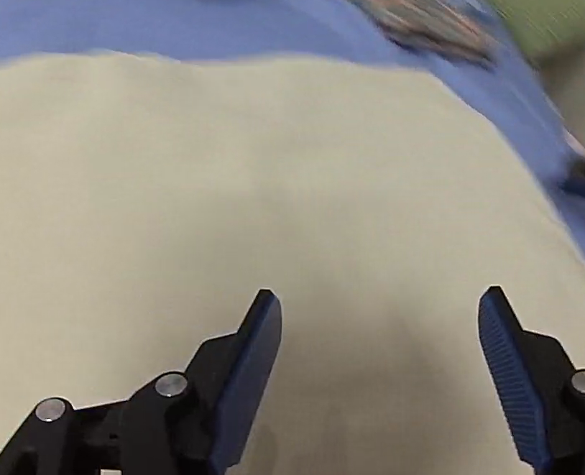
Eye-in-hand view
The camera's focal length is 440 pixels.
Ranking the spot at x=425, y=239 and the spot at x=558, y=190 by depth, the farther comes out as the spot at x=558, y=190.
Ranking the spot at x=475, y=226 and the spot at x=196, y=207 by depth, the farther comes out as the spot at x=475, y=226.
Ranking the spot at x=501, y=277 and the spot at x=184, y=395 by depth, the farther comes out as the spot at x=501, y=277.
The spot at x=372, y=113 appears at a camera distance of 0.29 m.
